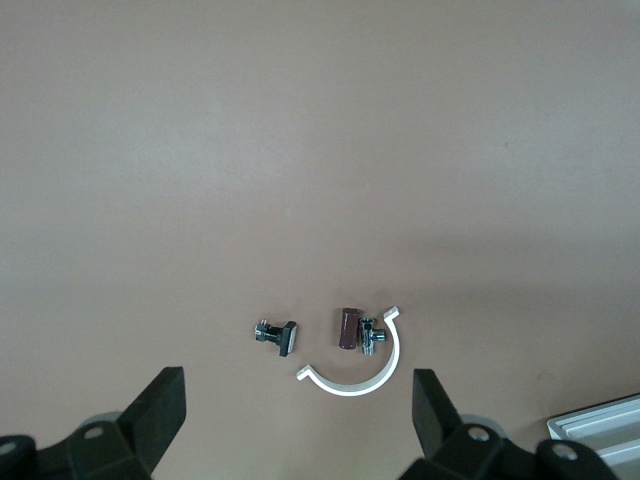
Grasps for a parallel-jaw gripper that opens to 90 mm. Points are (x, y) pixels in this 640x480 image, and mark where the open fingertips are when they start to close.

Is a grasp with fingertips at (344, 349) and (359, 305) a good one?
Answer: Yes

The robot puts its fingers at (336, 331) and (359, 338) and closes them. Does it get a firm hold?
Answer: Yes

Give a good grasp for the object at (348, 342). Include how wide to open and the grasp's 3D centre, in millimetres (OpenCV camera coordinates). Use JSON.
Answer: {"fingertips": [[334, 346], [364, 306]], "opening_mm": 85, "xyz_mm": [43, 135, 634]}

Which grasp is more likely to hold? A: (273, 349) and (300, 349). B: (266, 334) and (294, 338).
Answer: A

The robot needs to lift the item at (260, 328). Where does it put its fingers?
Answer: [[275, 321], [276, 355]]

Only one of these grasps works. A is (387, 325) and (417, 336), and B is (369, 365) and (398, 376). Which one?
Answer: B

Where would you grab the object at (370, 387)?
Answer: [[379, 361], [385, 383]]

